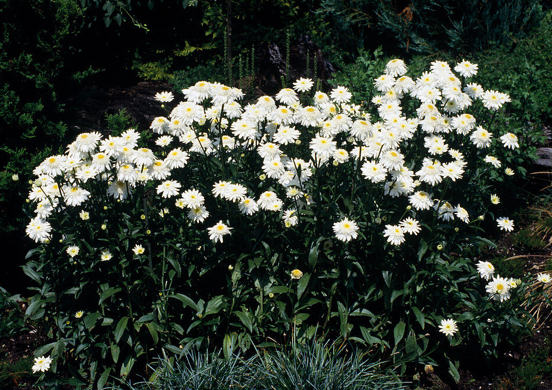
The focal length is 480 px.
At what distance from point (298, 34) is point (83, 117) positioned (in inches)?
119

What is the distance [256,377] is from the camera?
2.46m

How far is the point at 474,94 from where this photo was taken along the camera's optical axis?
2861 mm

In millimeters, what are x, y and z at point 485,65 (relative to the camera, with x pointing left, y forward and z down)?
(-2309, 5355, -1429)

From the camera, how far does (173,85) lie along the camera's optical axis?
570cm

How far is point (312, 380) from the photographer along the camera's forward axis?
2.41m

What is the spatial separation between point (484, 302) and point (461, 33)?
15.3ft

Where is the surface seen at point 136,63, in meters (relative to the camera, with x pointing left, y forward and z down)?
(1.73, 5.98, -1.64)

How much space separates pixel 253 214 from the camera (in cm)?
277

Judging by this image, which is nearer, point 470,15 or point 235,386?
point 235,386

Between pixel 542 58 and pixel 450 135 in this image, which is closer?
pixel 450 135

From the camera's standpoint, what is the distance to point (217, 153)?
283 cm

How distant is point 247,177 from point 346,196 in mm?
601

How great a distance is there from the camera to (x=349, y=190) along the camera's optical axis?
2793 millimetres

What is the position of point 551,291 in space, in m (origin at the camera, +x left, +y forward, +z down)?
(-1.86, 3.25, 0.65)

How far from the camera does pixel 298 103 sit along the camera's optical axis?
2741mm

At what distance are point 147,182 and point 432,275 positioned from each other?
188 centimetres

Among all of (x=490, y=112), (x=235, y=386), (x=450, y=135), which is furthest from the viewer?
(x=490, y=112)

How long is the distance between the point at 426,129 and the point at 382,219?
54 cm

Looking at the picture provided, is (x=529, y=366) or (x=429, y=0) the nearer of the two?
(x=529, y=366)

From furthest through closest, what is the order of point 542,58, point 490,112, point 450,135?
point 542,58
point 490,112
point 450,135

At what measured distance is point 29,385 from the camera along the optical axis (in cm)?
277

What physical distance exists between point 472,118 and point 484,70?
275 cm
